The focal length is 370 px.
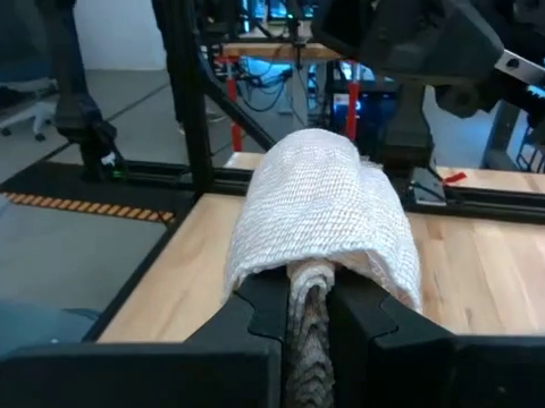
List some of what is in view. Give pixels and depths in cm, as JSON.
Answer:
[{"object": "bench", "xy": [504, 272], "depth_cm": 52.2}, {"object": "bandage", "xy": [318, 215], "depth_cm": 9.9}]

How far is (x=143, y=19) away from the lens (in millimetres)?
4300

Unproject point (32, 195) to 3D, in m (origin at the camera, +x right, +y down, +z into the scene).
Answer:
(-1.491, -0.053, 2.282)

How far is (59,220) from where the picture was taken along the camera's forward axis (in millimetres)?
2037

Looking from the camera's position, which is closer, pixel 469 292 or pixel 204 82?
pixel 469 292

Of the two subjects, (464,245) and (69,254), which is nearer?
(464,245)

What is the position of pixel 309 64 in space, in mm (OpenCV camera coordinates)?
(212, -806, 2105)

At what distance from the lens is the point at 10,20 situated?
2.863 m

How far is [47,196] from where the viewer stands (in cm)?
226.0

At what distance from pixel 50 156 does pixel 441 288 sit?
298.7 centimetres

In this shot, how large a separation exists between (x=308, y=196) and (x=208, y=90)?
56.6 cm

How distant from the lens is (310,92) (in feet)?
8.094

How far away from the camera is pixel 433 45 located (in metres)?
0.172

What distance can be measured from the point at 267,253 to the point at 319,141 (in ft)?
0.196

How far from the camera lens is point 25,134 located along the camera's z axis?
10.498ft

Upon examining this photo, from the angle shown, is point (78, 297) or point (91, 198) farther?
point (91, 198)

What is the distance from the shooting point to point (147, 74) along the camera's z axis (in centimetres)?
476.9

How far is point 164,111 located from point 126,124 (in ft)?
1.282
